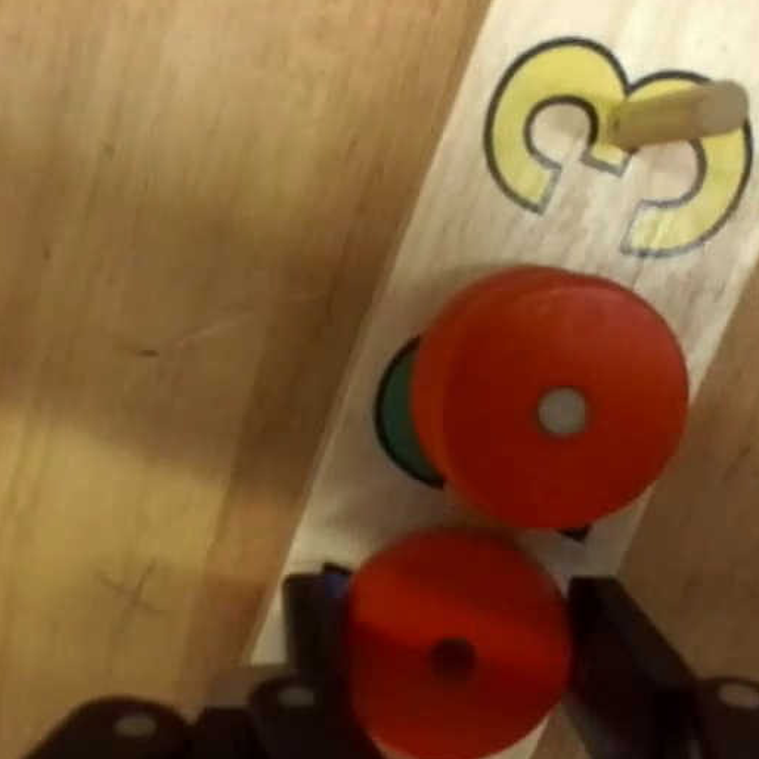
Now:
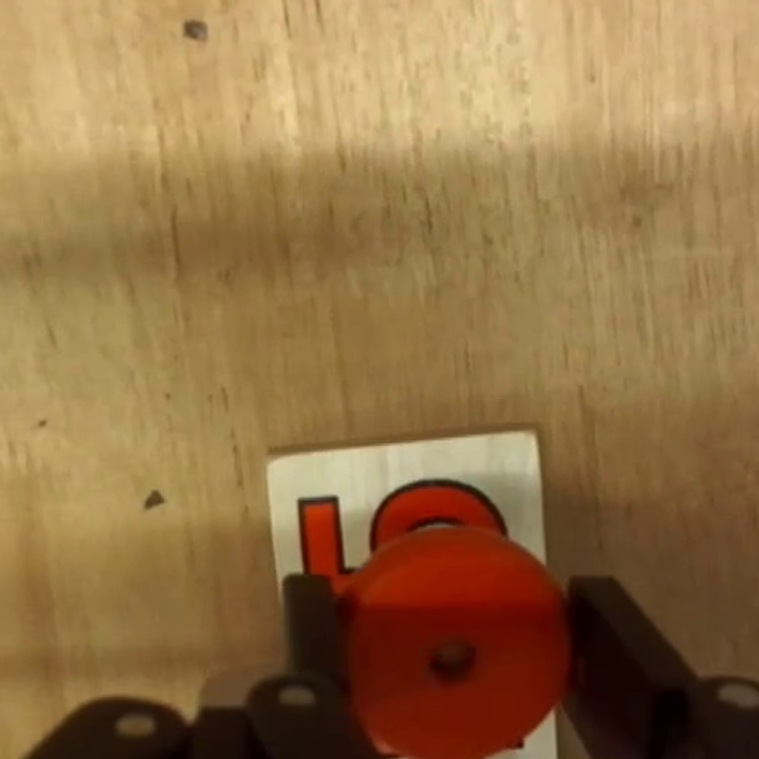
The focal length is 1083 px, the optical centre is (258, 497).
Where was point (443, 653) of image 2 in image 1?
moved
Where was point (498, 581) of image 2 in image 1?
moved
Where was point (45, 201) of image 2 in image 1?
out of view
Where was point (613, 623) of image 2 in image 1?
on the gripper
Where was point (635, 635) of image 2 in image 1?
on the gripper
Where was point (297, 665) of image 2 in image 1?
on the gripper
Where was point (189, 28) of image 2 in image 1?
out of view
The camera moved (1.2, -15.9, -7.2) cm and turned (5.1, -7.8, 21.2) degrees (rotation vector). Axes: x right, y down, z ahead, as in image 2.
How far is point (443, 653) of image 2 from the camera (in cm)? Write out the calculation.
Match in image 1: it moved, so can't triangulate
Estimated depth ≈ 16.2 cm
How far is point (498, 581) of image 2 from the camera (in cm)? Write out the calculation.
Match in image 1: it moved, so can't triangulate
Estimated depth ≈ 15.8 cm
